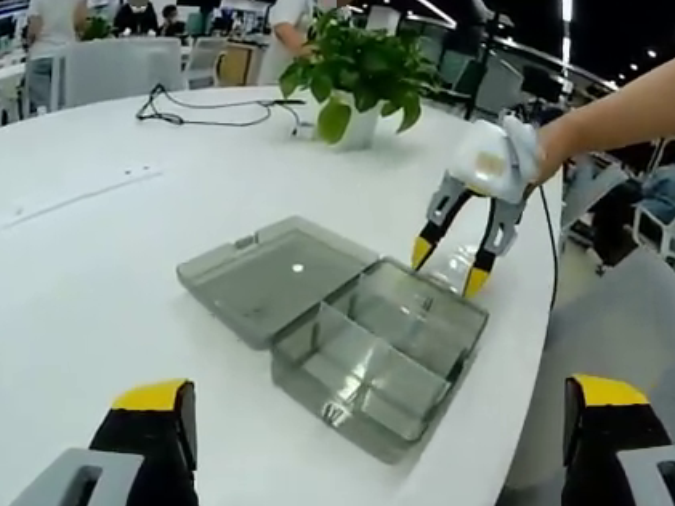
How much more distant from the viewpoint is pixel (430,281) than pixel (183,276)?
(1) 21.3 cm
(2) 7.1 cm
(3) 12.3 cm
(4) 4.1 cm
(4)
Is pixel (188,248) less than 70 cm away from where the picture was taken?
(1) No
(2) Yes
(2)
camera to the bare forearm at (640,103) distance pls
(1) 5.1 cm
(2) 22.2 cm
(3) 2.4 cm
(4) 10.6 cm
(2)
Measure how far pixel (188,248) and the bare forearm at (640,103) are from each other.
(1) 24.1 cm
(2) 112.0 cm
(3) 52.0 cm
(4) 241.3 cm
(3)
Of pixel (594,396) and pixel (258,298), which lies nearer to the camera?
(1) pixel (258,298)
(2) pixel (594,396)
(2)
